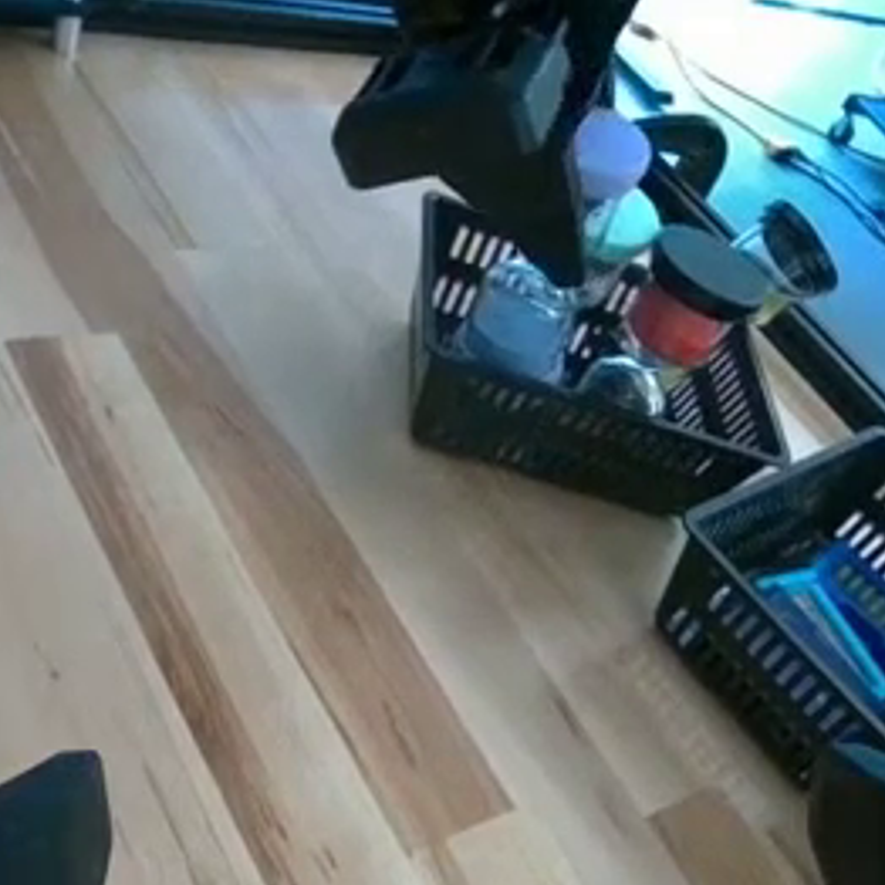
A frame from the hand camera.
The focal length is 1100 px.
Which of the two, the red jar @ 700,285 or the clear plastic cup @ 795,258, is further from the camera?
The clear plastic cup

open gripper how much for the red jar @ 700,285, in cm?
4.9cm

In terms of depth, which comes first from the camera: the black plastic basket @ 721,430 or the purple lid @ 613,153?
The purple lid

